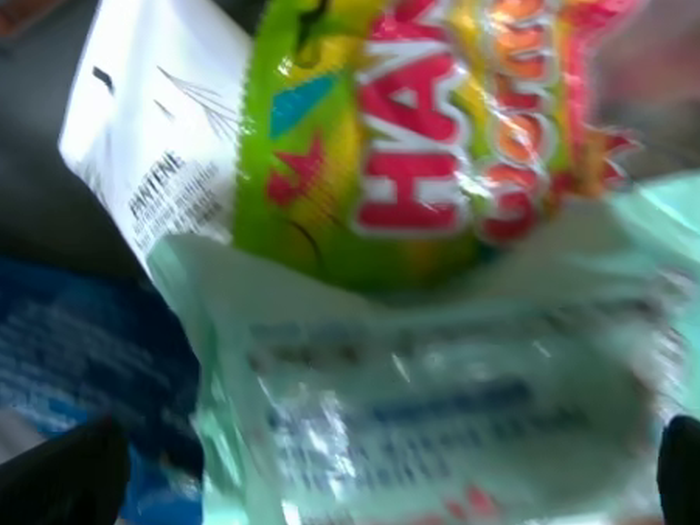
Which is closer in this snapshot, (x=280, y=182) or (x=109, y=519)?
(x=109, y=519)

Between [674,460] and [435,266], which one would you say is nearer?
[674,460]

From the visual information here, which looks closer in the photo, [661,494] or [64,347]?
[661,494]

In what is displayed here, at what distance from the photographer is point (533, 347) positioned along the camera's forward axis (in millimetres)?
107

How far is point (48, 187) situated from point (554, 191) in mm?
149

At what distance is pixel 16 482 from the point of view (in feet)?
0.239

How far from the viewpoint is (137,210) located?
13.2 cm

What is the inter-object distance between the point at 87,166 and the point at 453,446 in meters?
0.122

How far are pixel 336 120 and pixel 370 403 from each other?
0.066 meters

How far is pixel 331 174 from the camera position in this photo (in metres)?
0.124

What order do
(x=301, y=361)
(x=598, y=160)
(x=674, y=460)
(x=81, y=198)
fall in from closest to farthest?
(x=674, y=460) < (x=301, y=361) < (x=598, y=160) < (x=81, y=198)

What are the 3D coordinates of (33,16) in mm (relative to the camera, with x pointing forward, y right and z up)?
(132, -79, 62)

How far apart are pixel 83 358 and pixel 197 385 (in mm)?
30

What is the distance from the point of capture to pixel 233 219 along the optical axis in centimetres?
12.5

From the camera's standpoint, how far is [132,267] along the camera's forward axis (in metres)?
0.164

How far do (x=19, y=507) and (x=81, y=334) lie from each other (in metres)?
0.073

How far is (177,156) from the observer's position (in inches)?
5.01

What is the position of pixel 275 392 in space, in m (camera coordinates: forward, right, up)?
(0.107, -0.016, -0.027)

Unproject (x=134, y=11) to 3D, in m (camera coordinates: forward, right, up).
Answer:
(0.124, -0.051, 0.060)

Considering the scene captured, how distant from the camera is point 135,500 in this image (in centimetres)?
13.1

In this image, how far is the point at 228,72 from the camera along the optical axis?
0.123 m

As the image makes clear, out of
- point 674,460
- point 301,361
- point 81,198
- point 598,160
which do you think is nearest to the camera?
point 674,460

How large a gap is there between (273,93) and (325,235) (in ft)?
0.118
